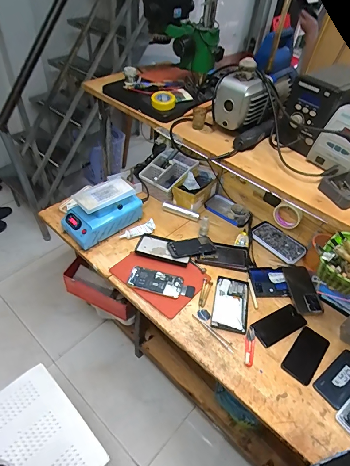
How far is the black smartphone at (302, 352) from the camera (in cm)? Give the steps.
Edge pixels: (319, 334), (293, 377)
Actual size across the line of sight ≈ 13.4 cm
Size in pixels = √((319 - 293)² + (377 - 334)²) = 50 px
Focal length ≈ 310 px
Depth = focal length · actual size / size in pixels = 310 · 13.4 / 50 = 83.1 cm
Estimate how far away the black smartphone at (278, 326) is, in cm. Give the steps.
Edge pixels: (257, 339), (299, 314)
Actual size across the line of sight ≈ 13.8 cm
Size in pixels = √((299 - 257)² + (339 - 314)²) = 49 px
Depth = focal length · actual size / size in pixels = 310 · 13.8 / 49 = 87.3 cm
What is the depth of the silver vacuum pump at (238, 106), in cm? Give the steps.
Edge pixels: (232, 74), (232, 131)
Actual size across the line of sight ≈ 13.8 cm
Size in pixels = 131 - 74 = 57 px
Depth = focal length · actual size / size in pixels = 310 · 13.8 / 57 = 75.1 cm
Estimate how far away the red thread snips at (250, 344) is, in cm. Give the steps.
Edge pixels: (251, 326), (247, 366)
Actual size across the line of sight ≈ 10.7 cm
Size in pixels = √((251 - 247)² + (366 - 326)²) = 40 px
Depth = focal length · actual size / size in pixels = 310 · 10.7 / 40 = 82.9 cm
